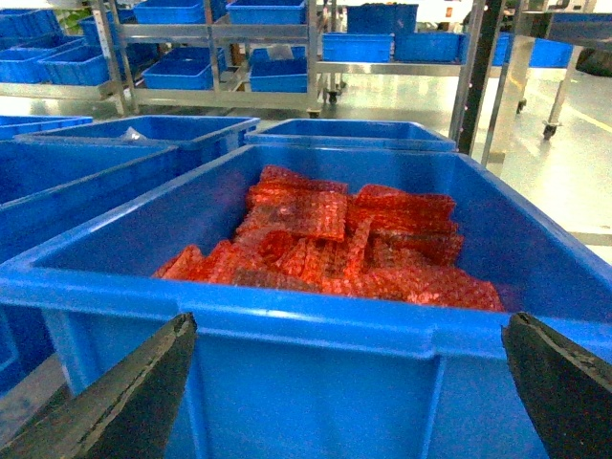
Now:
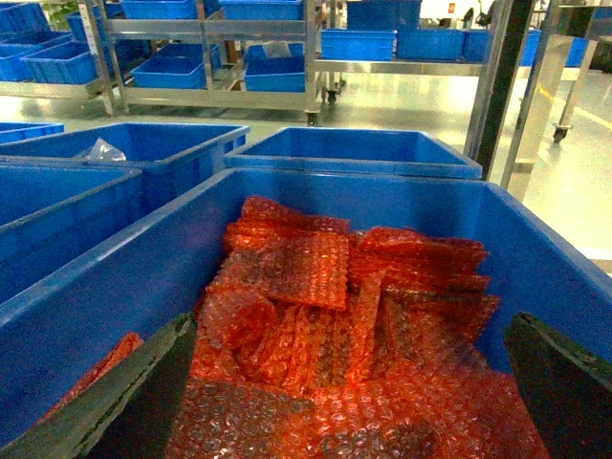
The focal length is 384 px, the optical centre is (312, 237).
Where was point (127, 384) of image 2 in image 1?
on the gripper
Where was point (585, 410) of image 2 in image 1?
on the gripper
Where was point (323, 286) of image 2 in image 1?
[327, 225]
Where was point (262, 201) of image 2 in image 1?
[277, 169]
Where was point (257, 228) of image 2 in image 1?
[273, 189]
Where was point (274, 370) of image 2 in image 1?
[293, 270]
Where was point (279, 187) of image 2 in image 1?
[290, 159]
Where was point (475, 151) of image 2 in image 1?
[457, 136]
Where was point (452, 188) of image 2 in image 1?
[431, 159]
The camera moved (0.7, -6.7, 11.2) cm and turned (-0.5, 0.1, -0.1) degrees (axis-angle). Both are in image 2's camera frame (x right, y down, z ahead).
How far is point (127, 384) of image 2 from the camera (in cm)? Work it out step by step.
In image 1: it moves with the camera, so can't triangulate
Estimated depth ≈ 7.1 cm
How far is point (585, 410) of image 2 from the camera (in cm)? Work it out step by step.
In image 1: it moves with the camera, so can't triangulate
Estimated depth ≈ 7.6 cm
